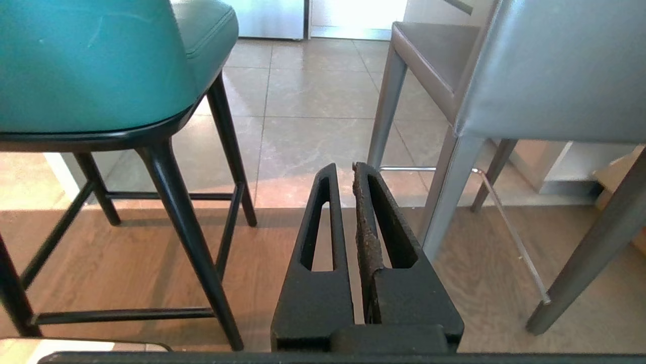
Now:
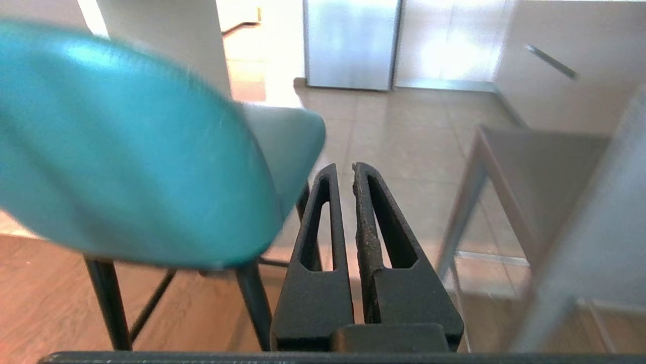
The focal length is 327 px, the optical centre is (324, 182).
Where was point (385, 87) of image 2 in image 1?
[301, 36]
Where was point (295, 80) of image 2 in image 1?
hidden
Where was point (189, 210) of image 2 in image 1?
[62, 22]
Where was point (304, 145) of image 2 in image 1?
[213, 22]
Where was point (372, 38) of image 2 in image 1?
out of view
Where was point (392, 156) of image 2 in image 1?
[312, 99]
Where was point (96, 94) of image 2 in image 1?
out of view
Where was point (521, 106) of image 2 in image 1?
hidden
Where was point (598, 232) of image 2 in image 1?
[505, 51]
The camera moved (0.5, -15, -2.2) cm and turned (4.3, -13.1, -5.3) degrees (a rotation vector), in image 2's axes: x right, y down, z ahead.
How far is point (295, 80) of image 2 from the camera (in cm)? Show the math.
Match in image 1: hidden, so can't triangulate
Estimated depth: about 241.6 cm
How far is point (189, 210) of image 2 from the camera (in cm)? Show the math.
Match in image 1: (62, 22)
Lens distortion: small
Corrected for the turn = (62, 22) rotated by (-4.3, 13.1, 5.3) degrees = (185, 53)
Disparity in y = 53 - 210 = -157 px
Pixels from centre = 53 - 182 = -129 px
Depth = (focal length * move down - pixels from centre * move ahead) / disparity = (327 * (-15) - (-129) * (-2.2)) / (-157) = (-4905 - 283.8) / (-157) = -5188.8 / (-157) = 33.0 cm
